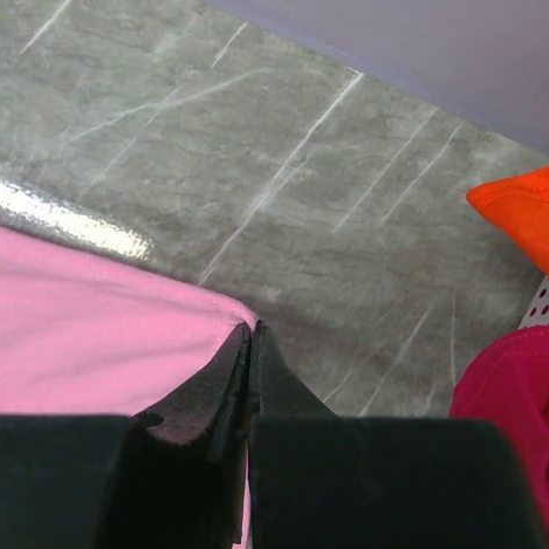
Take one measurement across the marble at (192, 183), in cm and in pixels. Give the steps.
Actual size ≈ 14.3 cm
Edges: (154, 269), (263, 31)
Size in the image = √((263 − 154)² + (269 − 31)²) = 262 px
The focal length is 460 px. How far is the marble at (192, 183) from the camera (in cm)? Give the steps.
Depth = focal length × actual size / size in the image = 460 × 14.3 / 262 = 25.1 cm
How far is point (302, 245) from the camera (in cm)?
25.1
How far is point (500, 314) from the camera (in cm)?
25.8
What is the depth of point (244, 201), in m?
0.25
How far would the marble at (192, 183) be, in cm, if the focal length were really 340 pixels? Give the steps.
Depth = focal length × actual size / size in the image = 340 × 14.3 / 262 = 18.6 cm
